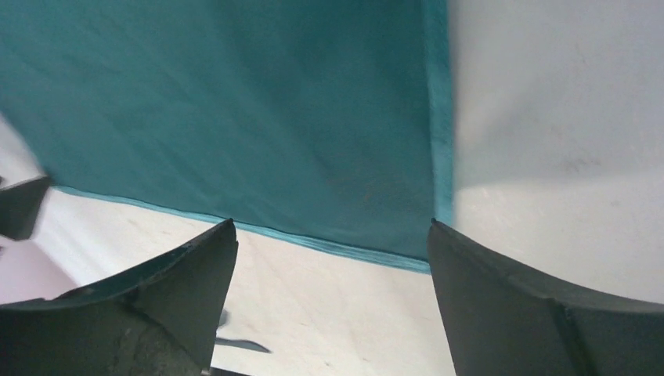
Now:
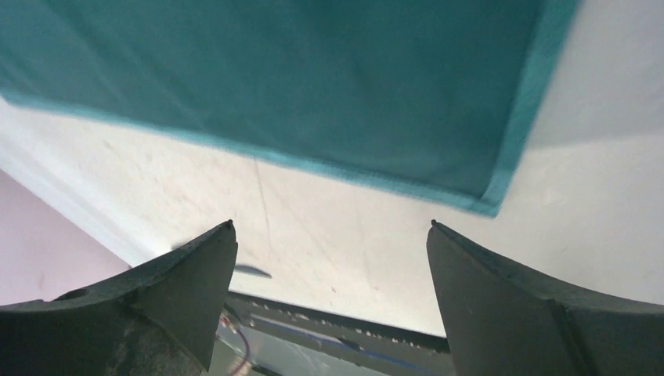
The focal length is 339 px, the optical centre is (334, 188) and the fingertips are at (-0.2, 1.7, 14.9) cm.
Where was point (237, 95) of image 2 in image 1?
[238, 183]
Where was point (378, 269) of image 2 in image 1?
[364, 337]
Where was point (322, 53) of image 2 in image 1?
[296, 151]
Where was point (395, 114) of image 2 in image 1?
[354, 195]
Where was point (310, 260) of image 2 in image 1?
[303, 331]
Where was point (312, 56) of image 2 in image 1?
[289, 153]
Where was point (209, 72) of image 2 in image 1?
[217, 166]
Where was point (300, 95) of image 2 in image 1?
[284, 183]
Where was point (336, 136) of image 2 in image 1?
[313, 214]
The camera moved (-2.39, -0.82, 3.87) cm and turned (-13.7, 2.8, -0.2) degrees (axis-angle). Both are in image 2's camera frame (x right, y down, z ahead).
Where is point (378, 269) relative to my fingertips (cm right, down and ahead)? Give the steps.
Match in image 1: (364, 337)
Lens distortion: small
Without the rotation = (364, 337) rotated by (13.7, -2.8, 0.2) degrees = (345, 248)
Parallax in x = 345 - 378 = -33 px
Pixels from centre = 345 - 334 = 11 px
Depth = (focal length × move right - pixels from centre × move ahead) / parallax = (339 × (-2.39) - 11 × 3.87) / (-33) = (-810.21 - 42.57) / (-33) = -852.78 / (-33) = 25.8 cm
Right of the camera = (x - centre x) × depth / focal length = (378 - 334) × 25.8 / 339 = 3.3 cm
Down from the camera = (y - centre y) × depth / focal length = (269 - 188) × 25.8 / 339 = 6.2 cm
From the fingertips = (right, down, depth) - fingertips = (3.3, 6.2, 25.8) - (-0.2, 1.7, 14.9) = (3.5, 4.5, 10.9) cm
Is that point where the fingertips would close? no
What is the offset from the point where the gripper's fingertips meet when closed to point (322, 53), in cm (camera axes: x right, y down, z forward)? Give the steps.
Match in image 1: (296, 151)
Lens distortion: small
Without the rotation = (296, 151) rotated by (13.7, -2.8, 0.2) degrees = (277, 64)
Parallax in x = 277 - 322 = -45 px
Pixels from centre = 277 - 334 = -57 px
Depth = (focal length × move right - pixels from centre × move ahead) / parallax = (339 × (-2.39) - (-57) × 3.87) / (-45) = (-810.21 - (-220.59)) / (-45) = -589.62 / (-45) = 13.1 cm
Right of the camera = (x - centre x) × depth / focal length = (322 - 334) × 13.1 / 339 = -0.5 cm
Down from the camera = (y - centre y) × depth / focal length = (53 - 188) × 13.1 / 339 = -5.2 cm
From the fingertips = (right, down, depth) - fingertips = (-0.5, -5.2, 13.1) - (-0.2, 1.7, 14.9) = (-0.3, -6.9, -1.8) cm
Is that point where the fingertips would close? no
